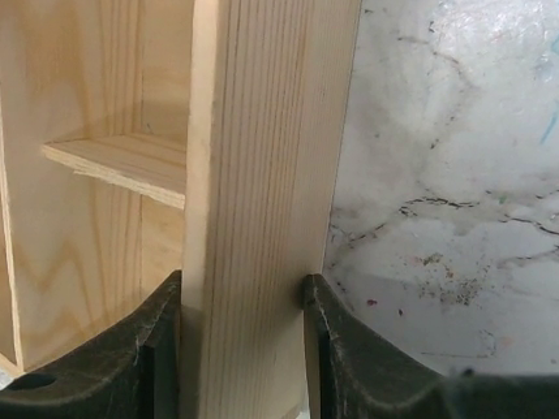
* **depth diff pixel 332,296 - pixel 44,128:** -2 cm
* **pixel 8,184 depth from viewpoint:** 14 cm
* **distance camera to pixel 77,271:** 16 cm
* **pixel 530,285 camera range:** 12 cm
